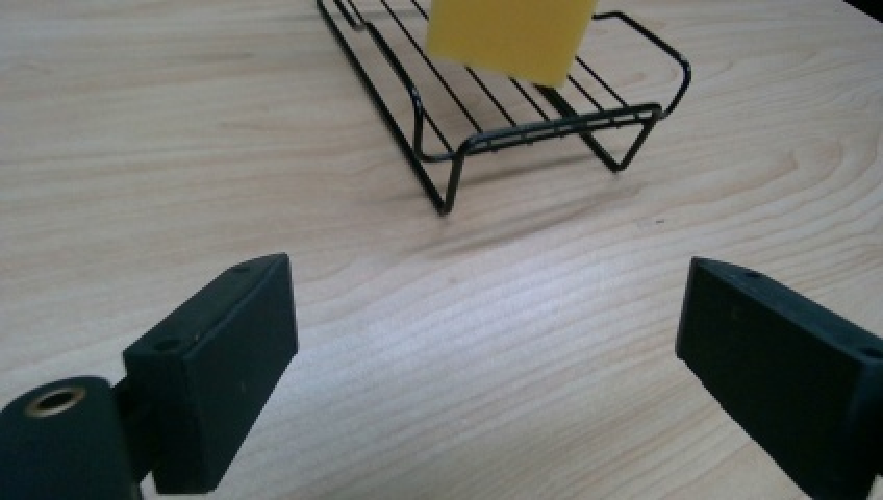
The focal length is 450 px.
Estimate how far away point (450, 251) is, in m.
0.192
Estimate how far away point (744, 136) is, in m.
0.293
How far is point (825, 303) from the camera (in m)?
0.214
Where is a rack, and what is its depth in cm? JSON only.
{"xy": [519, 132], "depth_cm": 17.5}
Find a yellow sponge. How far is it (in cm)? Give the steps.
Pixel: (513, 36)
Endpoints: (427, 43), (579, 43)
Span in the image = 579 - 427 = 152 px
Real span ≈ 6.8 cm
Distance from the camera = focal length * real span / span in the image = 450 * 6.8 / 152 = 20.1 cm
